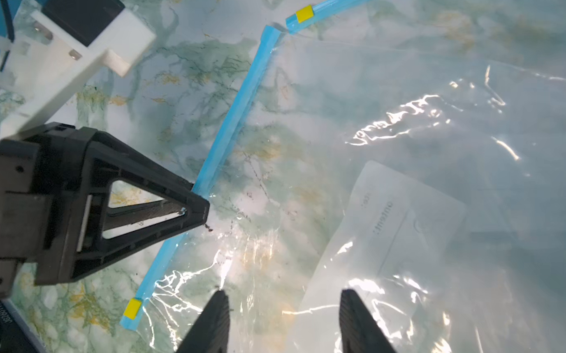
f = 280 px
Prompt: Where along the depth axis is point (33,171), counting from the camera?
A: 5.8 cm
B: 11.9 cm
Response: B

Prompt: Distance from camera to point (333,162): does it exceed 40 cm?
A: No
B: Yes
Response: A

Prompt: At what distance from the camera does point (194,58) appear?
A: 51.3 cm
B: 203.1 cm
C: 25.8 cm
D: 102.1 cm
Response: C

Prompt: Can you see whether point (35,143) or point (355,273) is farther from the camera?
A: point (35,143)
B: point (355,273)
Response: B

Prompt: distance from camera to point (73,311)?
A: 7.2 cm
B: 54.7 cm
C: 14.1 cm
D: 27.8 cm
Response: D

